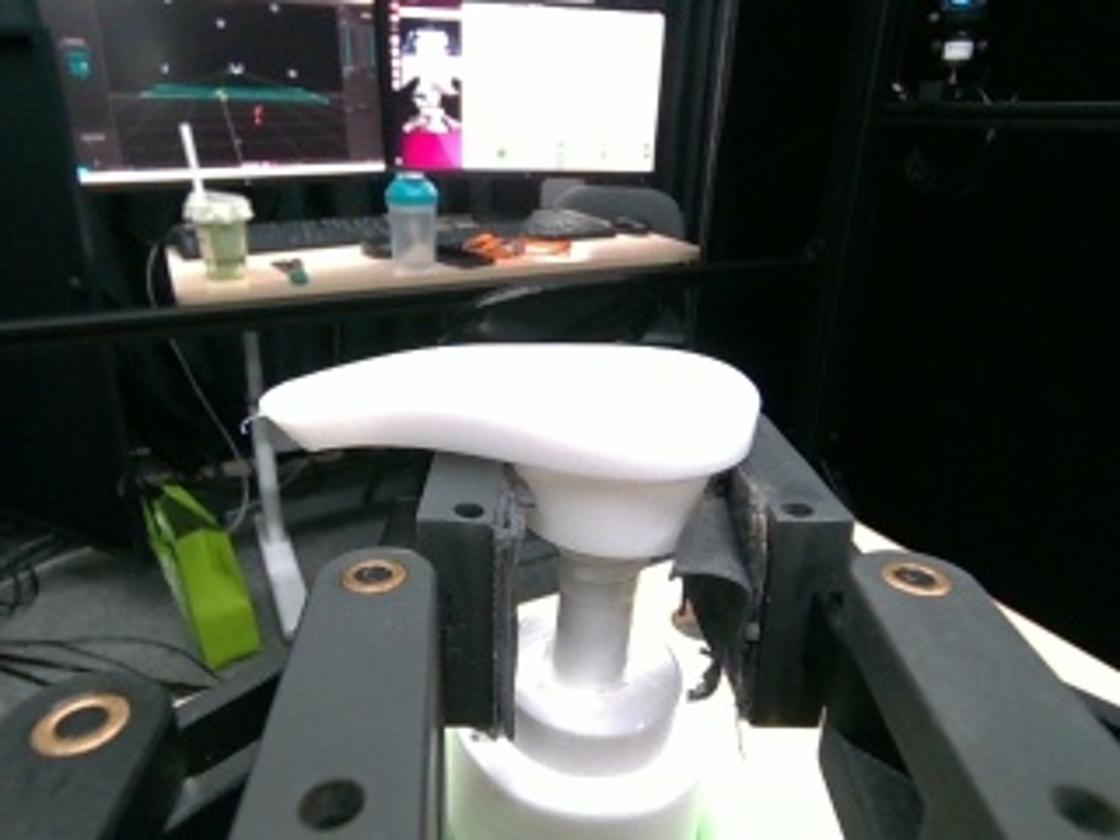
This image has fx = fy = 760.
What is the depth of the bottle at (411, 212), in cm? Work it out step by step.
Physical size ≈ 15.7 cm
Endpoints: (411, 173), (411, 267)
Size in the image = 267 − 173 = 94 px
Distance = focal length × physical size / size in the image = 760 × 15.7 / 94 = 126.9 cm
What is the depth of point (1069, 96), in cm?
113.0
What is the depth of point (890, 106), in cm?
133.6
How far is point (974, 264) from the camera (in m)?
1.304
